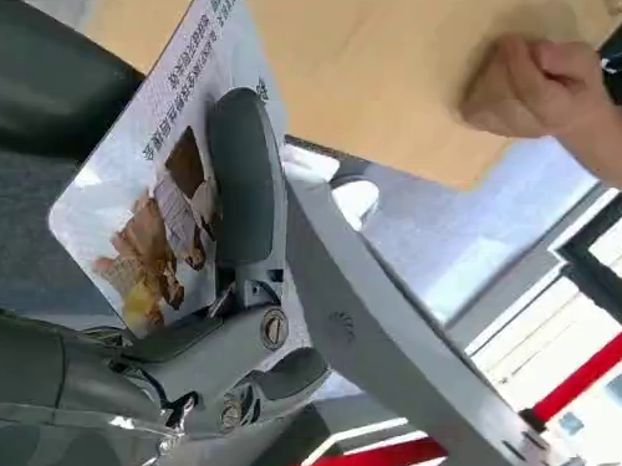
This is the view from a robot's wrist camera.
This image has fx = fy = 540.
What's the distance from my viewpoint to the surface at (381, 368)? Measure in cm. 120
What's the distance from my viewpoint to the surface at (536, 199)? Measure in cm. 266
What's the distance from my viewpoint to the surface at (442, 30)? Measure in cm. 41
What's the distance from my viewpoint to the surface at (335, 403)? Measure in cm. 289
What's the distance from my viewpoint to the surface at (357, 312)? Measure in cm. 127
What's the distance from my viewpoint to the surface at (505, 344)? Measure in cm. 340
